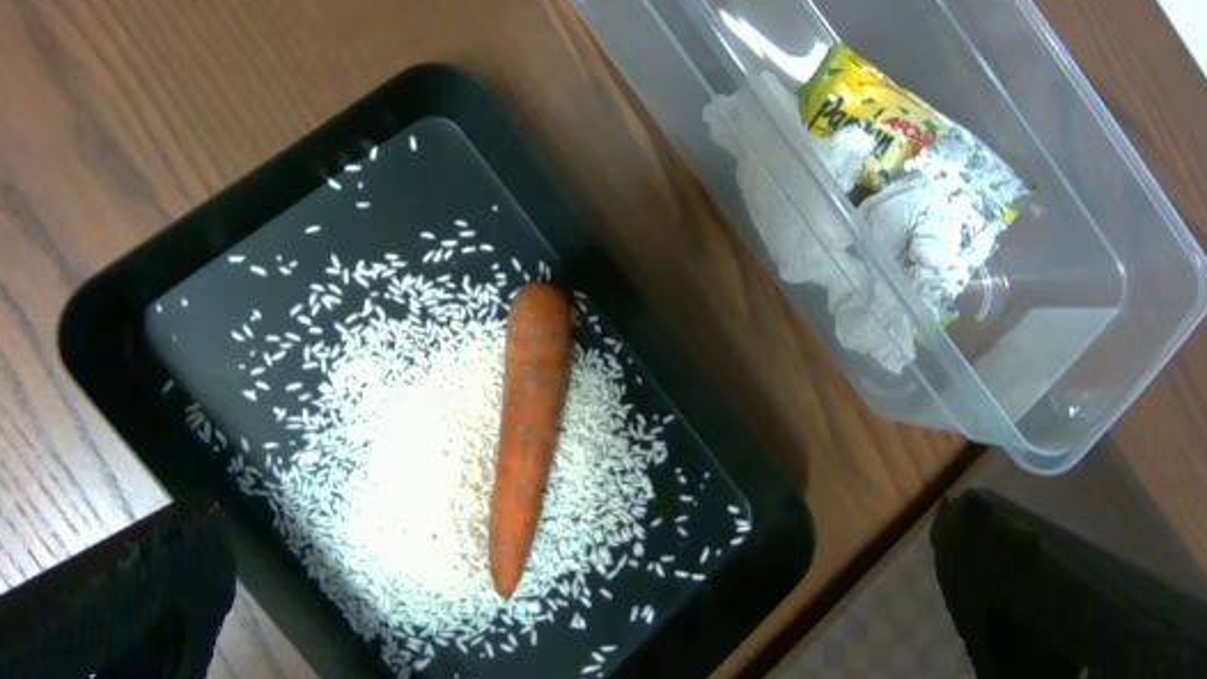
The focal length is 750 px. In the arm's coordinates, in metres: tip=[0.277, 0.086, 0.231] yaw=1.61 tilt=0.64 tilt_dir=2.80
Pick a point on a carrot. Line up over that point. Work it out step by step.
Carrot: pixel (540, 317)
Where the gripper would land: (429, 416)
Offset right in the picture ≈ 0.042 m
Offset up in the picture ≈ 0.042 m
Picture right, in the arm's axes = (cos(yaw), sin(yaw)) = (cos(1.61), sin(1.61)) = (-0.039, 0.999)
Picture up, in the arm's axes = (-sin(yaw), cos(yaw)) = (-0.999, -0.039)
Move = offset right × picture right + offset up × picture up = 0.042 × (-0.039, 0.999) + 0.042 × (-0.999, -0.039) = (-0.044, 0.040) m
Goal = tip + move = (0.277, 0.086) + (-0.044, 0.040) = (0.233, 0.126) m
Distance to move = √((-0.044)² + 0.040²) = 0.059 m
Lined up already (within 0.02 m)? 0.059 ≥ 0.02, so no
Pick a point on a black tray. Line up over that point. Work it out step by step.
Black tray: pixel (131, 336)
Where the gripper would land: (429, 416)
Offset right in the picture ≈ -0.120 m
Offset up in the picture ≈ 0.032 m
Picture right, in the arm's axes = (cos(yaw), sin(yaw)) = (cos(1.61), sin(1.61)) = (-0.039, 0.999)
Picture up, in the arm's axes = (-sin(yaw), cos(yaw)) = (-0.999, -0.039)
Move = offset right × picture right + offset up × picture up = -0.120 × (-0.039, 0.999) + 0.032 × (-0.999, -0.039) = (-0.027, -0.121) m
Goal = tip + move = (0.277, 0.086) + (-0.027, -0.121) = (0.250, -0.035) m
Distance to move = √((-0.027)² + (-0.121)²) = 0.124 m
Lined up already (within 0.02 m)? 0.124 ≥ 0.02, so no
